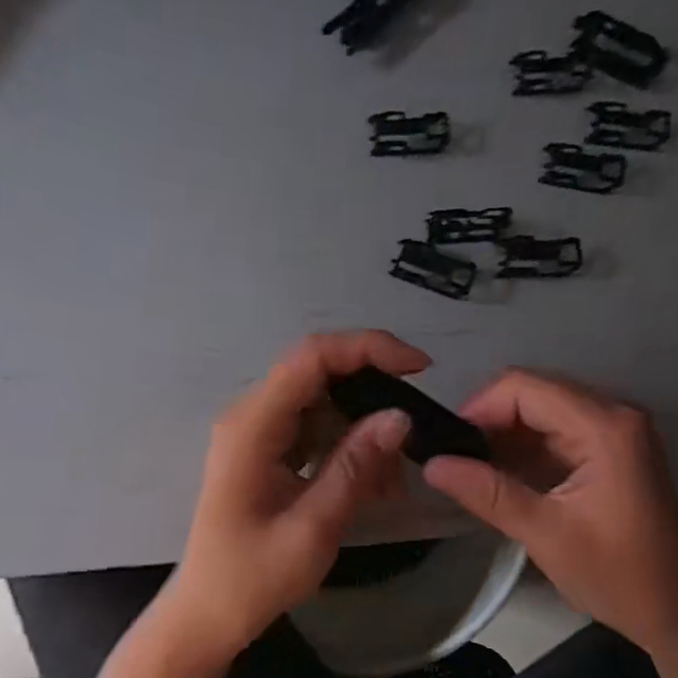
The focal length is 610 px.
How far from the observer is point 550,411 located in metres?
0.223

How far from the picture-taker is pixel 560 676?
41.5 centimetres

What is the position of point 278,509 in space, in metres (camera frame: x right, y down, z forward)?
(-0.021, 0.058, 0.209)

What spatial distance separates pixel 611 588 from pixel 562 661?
0.831 feet

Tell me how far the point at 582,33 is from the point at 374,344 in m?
0.223

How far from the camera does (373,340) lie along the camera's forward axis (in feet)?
0.717

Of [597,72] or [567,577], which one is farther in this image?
[597,72]

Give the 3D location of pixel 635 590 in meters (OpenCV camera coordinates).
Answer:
(0.101, 0.086, 0.210)

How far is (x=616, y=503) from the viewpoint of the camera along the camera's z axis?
0.686ft

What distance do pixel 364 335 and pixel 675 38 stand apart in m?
0.243

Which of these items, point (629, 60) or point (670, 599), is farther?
point (629, 60)

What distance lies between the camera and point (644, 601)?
210mm

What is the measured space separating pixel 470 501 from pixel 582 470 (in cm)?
4.0

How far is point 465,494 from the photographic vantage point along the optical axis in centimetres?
22.4

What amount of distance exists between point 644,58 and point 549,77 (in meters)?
0.050

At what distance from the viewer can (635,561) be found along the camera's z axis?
0.208m

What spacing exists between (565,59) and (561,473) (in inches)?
8.80

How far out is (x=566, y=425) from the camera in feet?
0.715

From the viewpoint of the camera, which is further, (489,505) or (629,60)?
(629,60)

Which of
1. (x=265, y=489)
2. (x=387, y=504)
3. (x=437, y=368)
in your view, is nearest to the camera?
(x=265, y=489)

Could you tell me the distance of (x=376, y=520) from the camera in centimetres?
30.3

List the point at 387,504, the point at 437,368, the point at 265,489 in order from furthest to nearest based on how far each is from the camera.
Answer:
the point at 437,368
the point at 387,504
the point at 265,489

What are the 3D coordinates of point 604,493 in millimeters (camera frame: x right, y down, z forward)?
(91, 53, 210)
